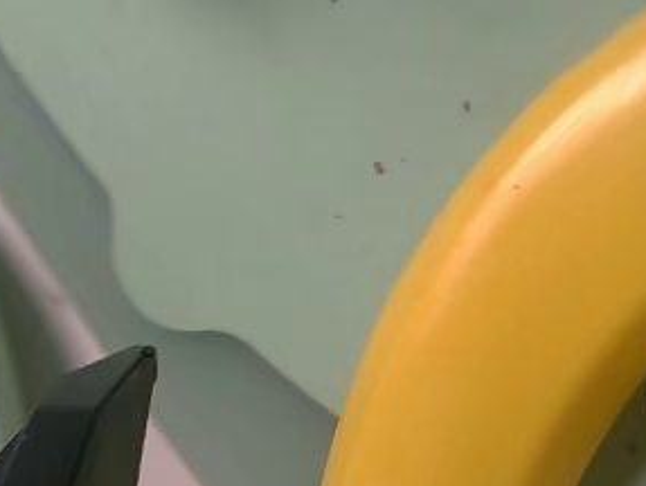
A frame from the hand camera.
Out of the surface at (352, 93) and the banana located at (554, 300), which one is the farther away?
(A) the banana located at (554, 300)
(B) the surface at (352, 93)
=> (B) the surface at (352, 93)
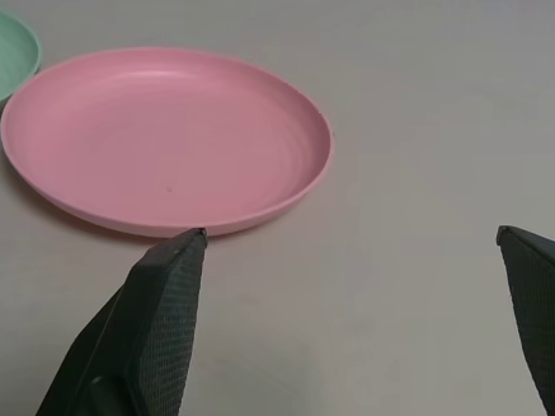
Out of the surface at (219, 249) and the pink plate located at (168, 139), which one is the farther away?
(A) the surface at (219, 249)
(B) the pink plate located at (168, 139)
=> (B) the pink plate located at (168, 139)
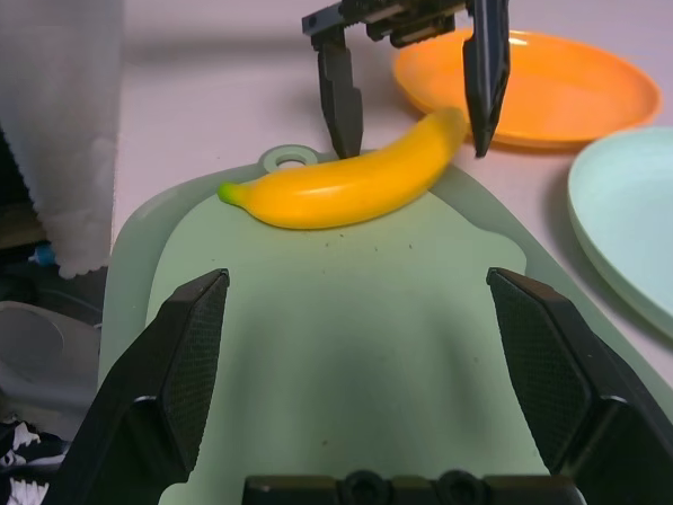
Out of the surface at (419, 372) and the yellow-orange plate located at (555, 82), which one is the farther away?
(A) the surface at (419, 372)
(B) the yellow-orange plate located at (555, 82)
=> (B) the yellow-orange plate located at (555, 82)
